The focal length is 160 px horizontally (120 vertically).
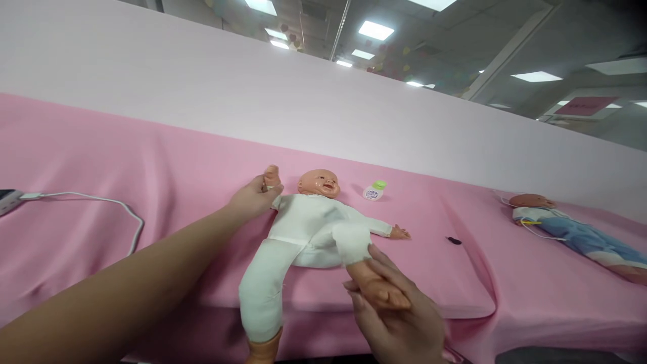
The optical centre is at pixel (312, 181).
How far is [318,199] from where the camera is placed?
0.393m

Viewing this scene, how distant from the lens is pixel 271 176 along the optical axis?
34.4 cm

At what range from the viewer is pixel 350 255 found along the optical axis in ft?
0.682

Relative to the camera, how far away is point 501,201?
94.9 cm

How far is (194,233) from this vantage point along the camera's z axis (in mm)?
242

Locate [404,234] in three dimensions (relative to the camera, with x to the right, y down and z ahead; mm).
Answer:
(241, 184, 422)

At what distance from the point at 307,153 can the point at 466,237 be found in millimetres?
652

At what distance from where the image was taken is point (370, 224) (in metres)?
0.392

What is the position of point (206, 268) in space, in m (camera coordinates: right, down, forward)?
(-0.160, 0.174, 0.244)

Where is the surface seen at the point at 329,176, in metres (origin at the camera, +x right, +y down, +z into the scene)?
(0.045, -0.019, 0.432)

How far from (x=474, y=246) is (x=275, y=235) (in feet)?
1.816

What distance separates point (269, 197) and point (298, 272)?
7.16 inches

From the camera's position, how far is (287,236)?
29.3 centimetres

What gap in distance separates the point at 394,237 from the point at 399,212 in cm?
16.8

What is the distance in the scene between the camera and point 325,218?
13.15 inches

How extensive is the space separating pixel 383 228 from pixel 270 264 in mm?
284

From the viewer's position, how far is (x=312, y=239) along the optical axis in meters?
0.282
